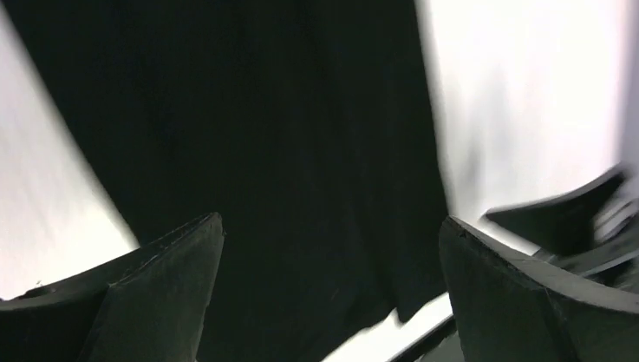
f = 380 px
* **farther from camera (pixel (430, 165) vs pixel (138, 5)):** pixel (430, 165)
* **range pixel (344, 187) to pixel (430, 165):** 10.3 centimetres
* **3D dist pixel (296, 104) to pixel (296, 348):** 19.3 centimetres
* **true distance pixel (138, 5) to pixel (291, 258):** 18.9 centimetres
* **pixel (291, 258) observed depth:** 28.4 centimetres
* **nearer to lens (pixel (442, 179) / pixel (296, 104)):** pixel (296, 104)
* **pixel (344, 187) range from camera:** 29.9 centimetres
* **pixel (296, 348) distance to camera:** 30.3 centimetres
